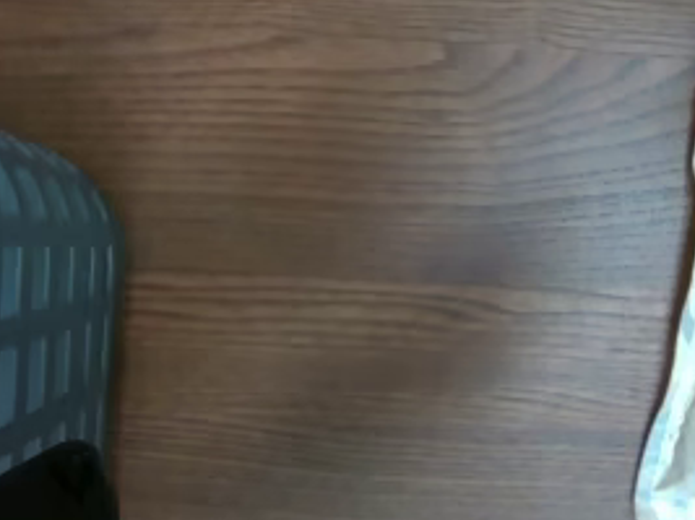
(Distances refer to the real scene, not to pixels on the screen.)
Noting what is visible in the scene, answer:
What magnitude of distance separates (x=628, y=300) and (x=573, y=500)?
0.105m

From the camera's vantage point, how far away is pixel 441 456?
43.5 cm

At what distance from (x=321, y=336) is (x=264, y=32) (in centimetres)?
15.7

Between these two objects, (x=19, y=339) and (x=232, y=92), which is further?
(x=232, y=92)

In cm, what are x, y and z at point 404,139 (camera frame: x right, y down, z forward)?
(3.0, -6.2, 43.3)

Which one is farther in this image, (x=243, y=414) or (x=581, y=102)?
(x=243, y=414)

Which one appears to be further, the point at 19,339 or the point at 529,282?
the point at 529,282

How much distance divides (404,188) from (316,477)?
0.151 meters

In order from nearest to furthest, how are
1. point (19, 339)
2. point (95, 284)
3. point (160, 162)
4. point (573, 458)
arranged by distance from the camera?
point (19, 339), point (95, 284), point (573, 458), point (160, 162)

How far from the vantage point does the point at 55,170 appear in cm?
37.5

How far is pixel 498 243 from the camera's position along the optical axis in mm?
427

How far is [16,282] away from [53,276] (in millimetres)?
30

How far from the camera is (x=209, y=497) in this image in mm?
455

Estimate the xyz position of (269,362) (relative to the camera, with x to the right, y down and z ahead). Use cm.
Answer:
(-3.6, 5.1, 44.8)

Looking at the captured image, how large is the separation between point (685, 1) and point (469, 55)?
4.59 inches

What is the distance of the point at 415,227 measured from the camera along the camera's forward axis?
1.422 feet

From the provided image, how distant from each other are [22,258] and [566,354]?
24.6cm

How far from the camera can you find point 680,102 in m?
0.408

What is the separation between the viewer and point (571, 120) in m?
0.418

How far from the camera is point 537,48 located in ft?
1.378

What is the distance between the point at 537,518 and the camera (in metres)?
0.428

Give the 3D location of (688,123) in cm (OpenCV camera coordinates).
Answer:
(17.4, -7.0, 40.8)

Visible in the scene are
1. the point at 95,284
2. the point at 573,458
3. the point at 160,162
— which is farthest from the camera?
the point at 160,162
